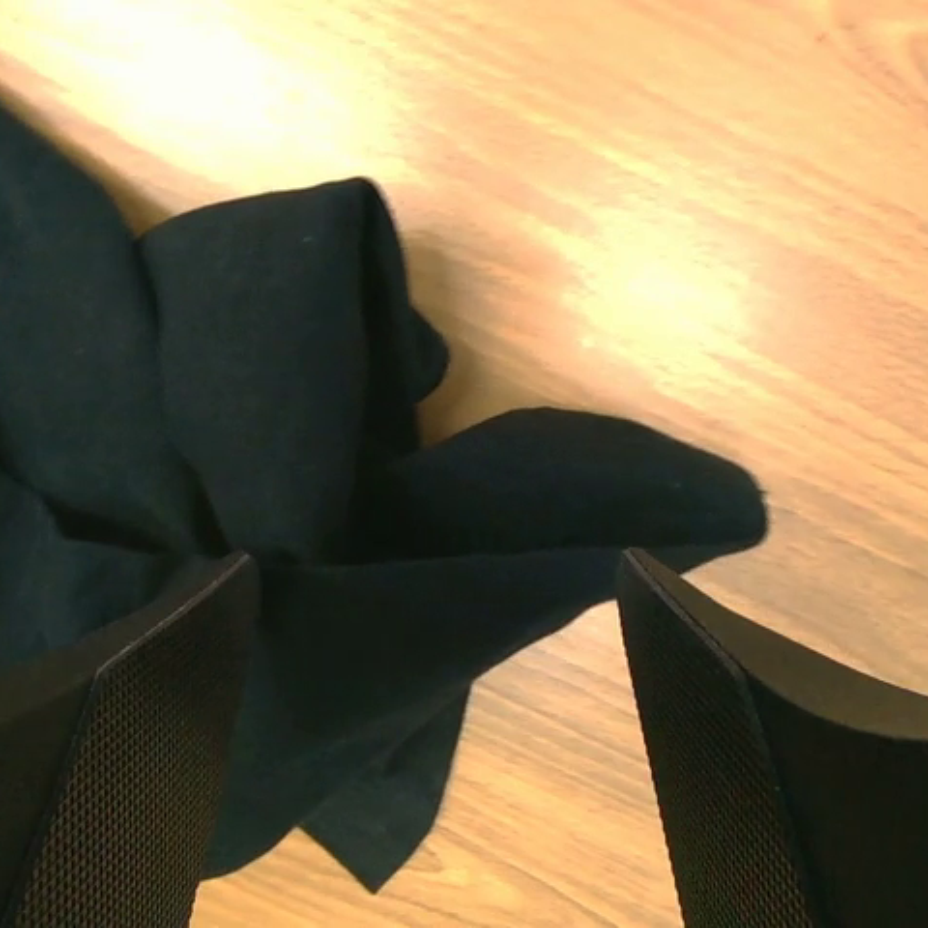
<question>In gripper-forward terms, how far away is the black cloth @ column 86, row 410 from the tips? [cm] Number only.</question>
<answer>4.8</answer>
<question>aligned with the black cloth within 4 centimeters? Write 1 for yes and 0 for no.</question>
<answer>0</answer>
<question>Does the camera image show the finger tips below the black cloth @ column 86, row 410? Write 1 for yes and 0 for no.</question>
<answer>1</answer>
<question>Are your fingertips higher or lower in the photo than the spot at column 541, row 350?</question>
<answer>lower</answer>
